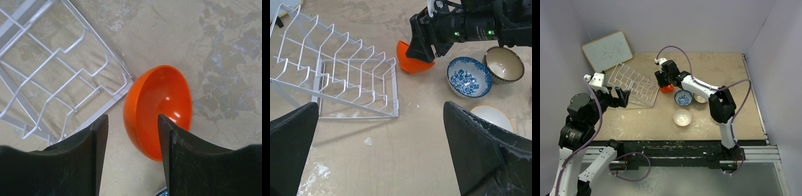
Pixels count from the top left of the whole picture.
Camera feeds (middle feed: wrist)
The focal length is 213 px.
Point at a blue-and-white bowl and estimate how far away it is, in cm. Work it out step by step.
Location: (469, 77)
Opposite edges: (469, 57), (469, 97)
Apparent size = 97 - 57 = 40 px
Physical size ≈ 10.8 cm
Distance = focal length · physical size / apparent size = 213 · 10.8 / 40 = 57.5 cm
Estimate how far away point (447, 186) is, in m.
0.451
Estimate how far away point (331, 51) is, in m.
0.590
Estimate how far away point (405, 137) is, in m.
0.494
